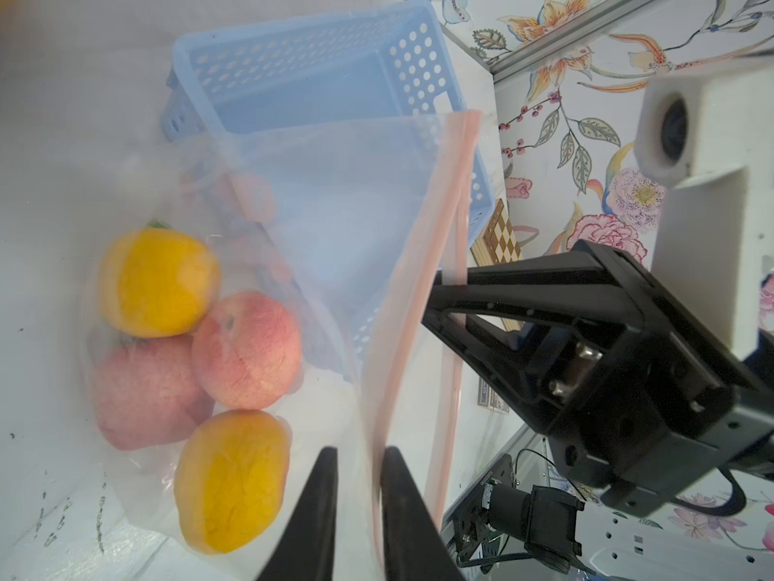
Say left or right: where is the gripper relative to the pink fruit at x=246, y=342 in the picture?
right
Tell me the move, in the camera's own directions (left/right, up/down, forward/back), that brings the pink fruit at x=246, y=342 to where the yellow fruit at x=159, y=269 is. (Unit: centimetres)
4.1 centimetres to the left, then 3.4 centimetres up, then 0.4 centimetres back
